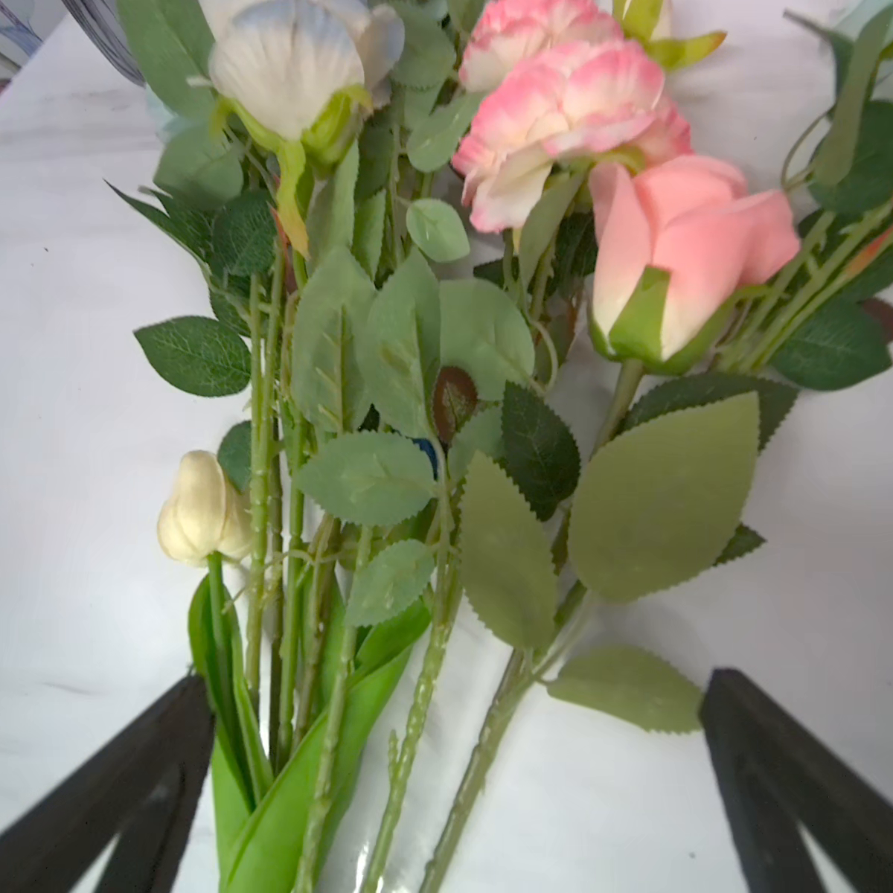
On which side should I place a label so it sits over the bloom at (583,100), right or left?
right
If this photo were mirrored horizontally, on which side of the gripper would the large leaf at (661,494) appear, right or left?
left
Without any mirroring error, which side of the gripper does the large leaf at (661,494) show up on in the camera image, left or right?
right
